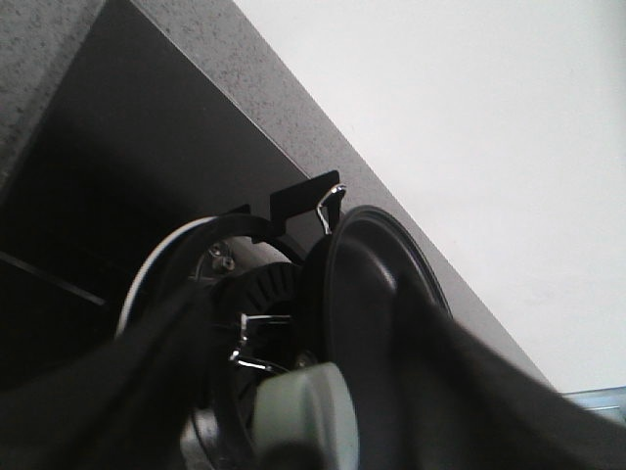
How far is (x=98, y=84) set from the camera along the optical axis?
0.245m

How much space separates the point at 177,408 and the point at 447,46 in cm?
36.9

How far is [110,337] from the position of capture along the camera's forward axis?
20.5cm

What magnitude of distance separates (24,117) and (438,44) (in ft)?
1.005

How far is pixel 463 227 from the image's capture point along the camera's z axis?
1.979 ft

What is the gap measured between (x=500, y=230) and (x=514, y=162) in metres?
0.129

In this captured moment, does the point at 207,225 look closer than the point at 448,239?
Yes

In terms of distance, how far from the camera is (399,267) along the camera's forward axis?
30.2 centimetres

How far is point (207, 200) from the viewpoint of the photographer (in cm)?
28.8

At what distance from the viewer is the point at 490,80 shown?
418mm

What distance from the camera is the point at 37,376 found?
176mm

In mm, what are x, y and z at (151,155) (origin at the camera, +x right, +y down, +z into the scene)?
(-88, -31, 260)

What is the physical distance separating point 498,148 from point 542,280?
305 millimetres

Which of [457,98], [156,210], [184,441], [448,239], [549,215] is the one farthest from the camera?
[448,239]

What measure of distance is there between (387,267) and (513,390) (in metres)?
0.223

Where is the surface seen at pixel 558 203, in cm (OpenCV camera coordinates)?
(27.8, -1.2, 55.0)

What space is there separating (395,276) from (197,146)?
0.483 feet

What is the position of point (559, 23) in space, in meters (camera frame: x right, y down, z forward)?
(0.189, -0.146, 0.371)

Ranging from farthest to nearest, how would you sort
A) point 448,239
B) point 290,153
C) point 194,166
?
point 448,239
point 290,153
point 194,166

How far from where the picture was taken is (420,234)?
1.979ft

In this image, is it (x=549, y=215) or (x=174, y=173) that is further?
(x=549, y=215)

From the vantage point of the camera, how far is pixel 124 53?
0.877 feet
